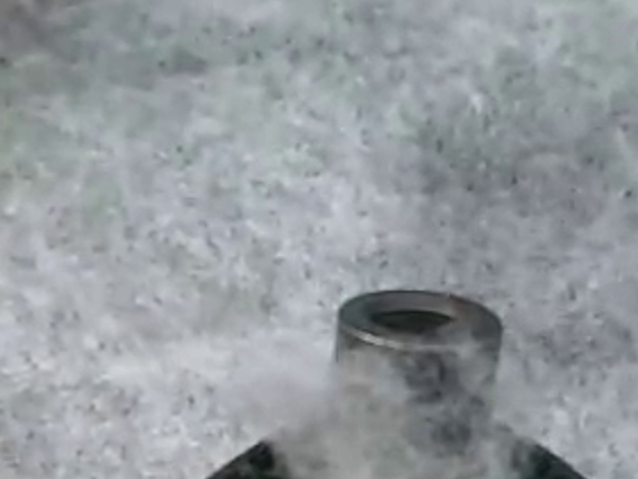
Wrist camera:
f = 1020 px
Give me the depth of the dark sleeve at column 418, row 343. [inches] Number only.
4.3
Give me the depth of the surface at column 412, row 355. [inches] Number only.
4.3
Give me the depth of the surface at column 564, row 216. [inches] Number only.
5.4
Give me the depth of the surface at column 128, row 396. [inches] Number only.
6.0
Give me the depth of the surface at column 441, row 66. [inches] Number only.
5.4
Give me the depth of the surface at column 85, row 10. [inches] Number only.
5.7
